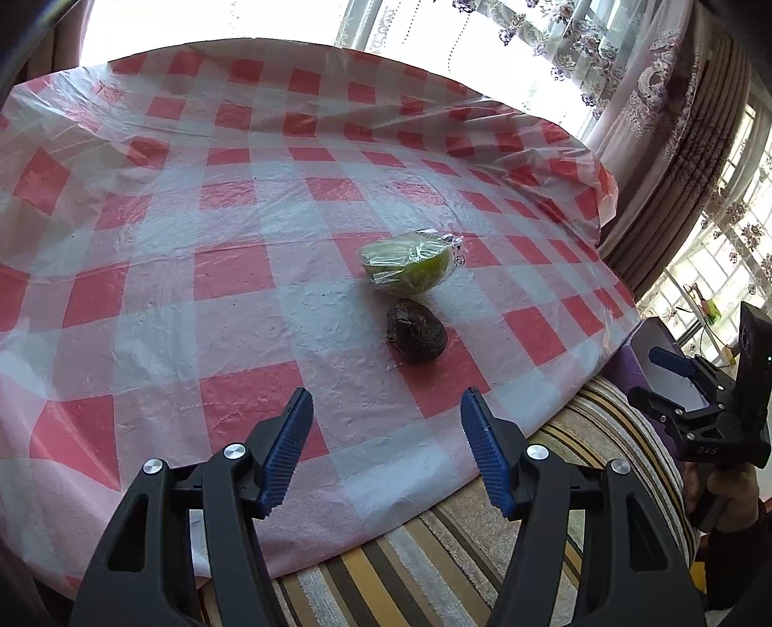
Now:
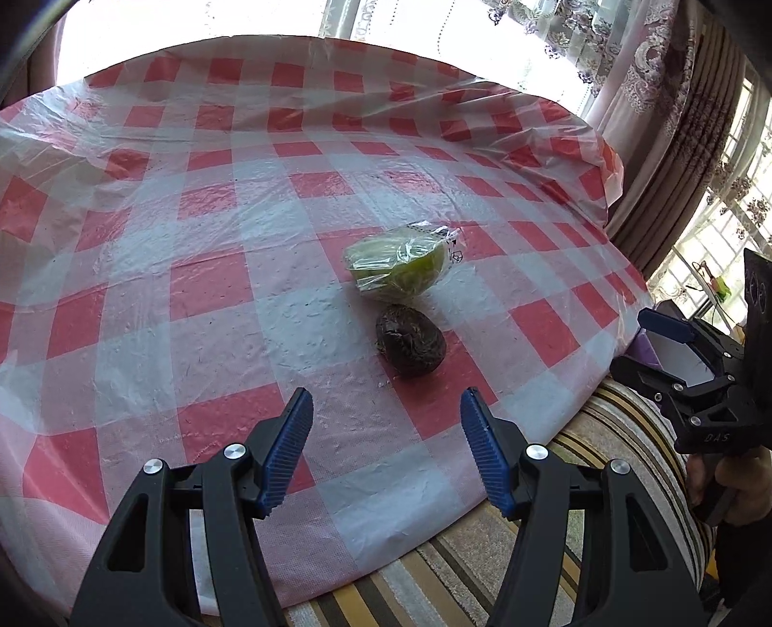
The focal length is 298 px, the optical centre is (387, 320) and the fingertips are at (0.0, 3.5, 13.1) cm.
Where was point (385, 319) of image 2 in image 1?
[397, 309]
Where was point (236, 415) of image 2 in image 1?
[257, 388]
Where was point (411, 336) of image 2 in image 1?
[418, 324]
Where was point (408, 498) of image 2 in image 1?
[412, 469]
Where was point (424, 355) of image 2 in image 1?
[429, 342]
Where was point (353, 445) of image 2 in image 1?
[363, 419]
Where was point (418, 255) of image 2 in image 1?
[428, 257]
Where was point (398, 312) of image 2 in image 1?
[408, 305]
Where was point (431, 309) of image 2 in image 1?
[434, 307]
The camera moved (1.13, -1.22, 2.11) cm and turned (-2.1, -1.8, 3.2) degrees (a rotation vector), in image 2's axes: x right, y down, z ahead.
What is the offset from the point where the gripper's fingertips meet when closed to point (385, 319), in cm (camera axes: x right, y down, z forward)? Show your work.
In image 1: (397, 309)
Lens distortion: small
Corrected for the turn = (397, 309) rotated by (2.1, 1.8, -3.2) degrees = (405, 297)
Disparity in y = 297 - 319 = -22 px
Pixels from centre = 297 - 320 = -23 px
Depth = (focal length * move down - pixels from centre * move ahead) / disparity = (298 * (-1.22) - (-23) * 2.11) / (-22) = (-363.56 - (-48.53)) / (-22) = -315.03 / (-22) = 14.3 cm
Right of the camera = (x - centre x) * depth / focal length = (385 - 387) * 14.3 / 298 = -0.1 cm
Down from the camera = (y - centre y) * depth / focal length = (319 - 320) * 14.3 / 298 = 0.0 cm
Offset = (right, down, depth) - fingertips = (-0.1, 0.0, 14.3) - (0.0, 3.5, 13.1) = (-0.1, -3.5, 1.2) cm
Between the fingers? no
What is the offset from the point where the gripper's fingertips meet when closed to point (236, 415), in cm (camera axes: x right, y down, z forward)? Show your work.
In image 1: (257, 388)
Lens distortion: too large to triangulate
Depth by eye ~ 12.5 cm
Right of the camera ~ -7.3 cm
Down from the camera ~ 4.6 cm
Offset = (right, down, depth) - fingertips = (-7.3, 4.6, 12.5) - (0.0, 3.5, 13.1) = (-7.3, 1.1, -0.6) cm
Between the fingers? no
